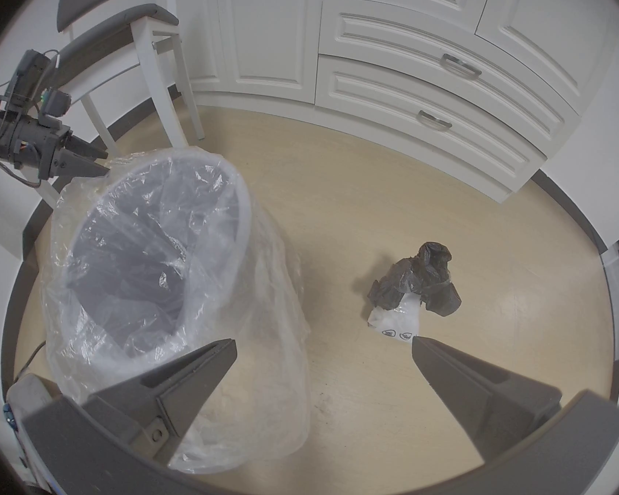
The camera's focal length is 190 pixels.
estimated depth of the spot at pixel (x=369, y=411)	10.2 inches.
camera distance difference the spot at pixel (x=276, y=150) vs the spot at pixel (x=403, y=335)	11.1 inches.
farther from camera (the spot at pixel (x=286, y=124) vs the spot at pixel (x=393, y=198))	The spot at pixel (x=286, y=124).
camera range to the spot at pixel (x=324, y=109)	23.2 inches.
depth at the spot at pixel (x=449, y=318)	13.2 inches.
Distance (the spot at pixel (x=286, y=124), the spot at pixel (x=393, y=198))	19.5 inches.
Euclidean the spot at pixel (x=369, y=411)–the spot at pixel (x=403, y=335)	5.9 inches.
